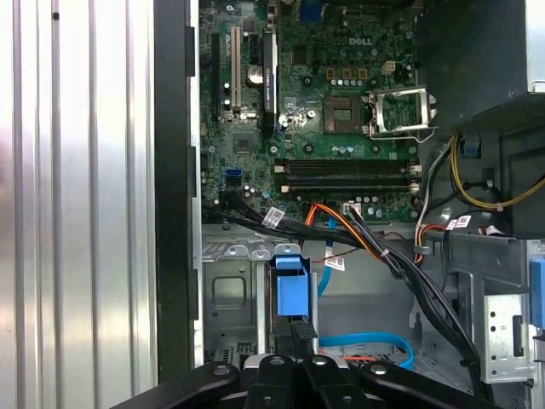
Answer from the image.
Input: Straight-line distance, the point at (307, 357) to the point at (270, 360), in millimetres?
Output: 15
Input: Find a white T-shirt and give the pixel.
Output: Not in view
Input: Do you have the motherboard in sight?
Output: Yes
